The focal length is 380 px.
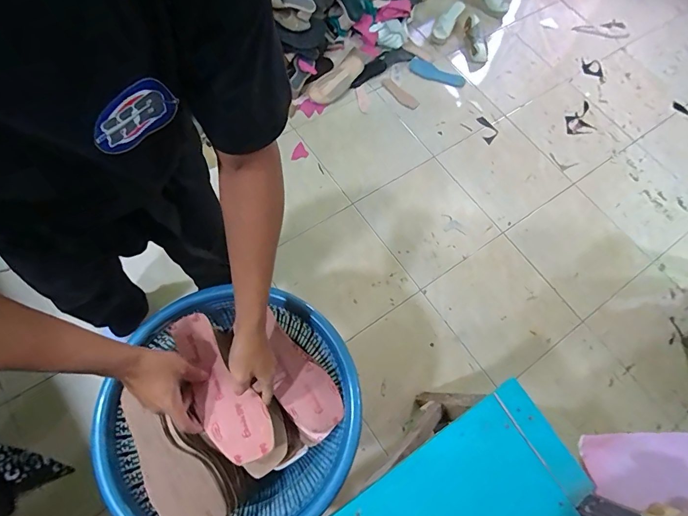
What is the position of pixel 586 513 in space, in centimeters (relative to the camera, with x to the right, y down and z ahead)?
(33.8, 35.6, 53.3)

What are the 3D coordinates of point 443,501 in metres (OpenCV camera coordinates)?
(0.142, 0.346, 0.545)

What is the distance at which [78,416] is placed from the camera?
1.061 m

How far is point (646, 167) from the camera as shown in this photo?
146.5 centimetres

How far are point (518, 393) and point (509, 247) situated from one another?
0.859 metres

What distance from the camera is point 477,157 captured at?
1.516m

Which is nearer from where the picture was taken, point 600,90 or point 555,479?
point 555,479

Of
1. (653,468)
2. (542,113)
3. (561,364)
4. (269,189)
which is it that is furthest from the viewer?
(542,113)

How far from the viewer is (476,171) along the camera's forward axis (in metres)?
1.492

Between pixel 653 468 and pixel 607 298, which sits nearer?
pixel 653 468

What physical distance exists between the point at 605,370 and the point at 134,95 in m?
1.414

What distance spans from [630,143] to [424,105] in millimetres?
830

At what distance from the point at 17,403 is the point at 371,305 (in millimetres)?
1018

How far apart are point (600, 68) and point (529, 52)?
0.317 meters

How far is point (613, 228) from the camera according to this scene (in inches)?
55.10

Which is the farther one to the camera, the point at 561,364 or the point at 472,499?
the point at 561,364

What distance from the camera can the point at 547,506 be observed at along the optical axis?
1.786 ft

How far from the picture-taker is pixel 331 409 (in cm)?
61.2

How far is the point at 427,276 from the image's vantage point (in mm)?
1289

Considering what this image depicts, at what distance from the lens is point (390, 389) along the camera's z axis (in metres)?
1.159

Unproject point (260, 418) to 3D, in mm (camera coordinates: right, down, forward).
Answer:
(-122, 235, 562)

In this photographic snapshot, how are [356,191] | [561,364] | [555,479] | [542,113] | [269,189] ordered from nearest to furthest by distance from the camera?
[269,189]
[555,479]
[561,364]
[356,191]
[542,113]

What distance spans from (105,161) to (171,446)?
42.7 centimetres
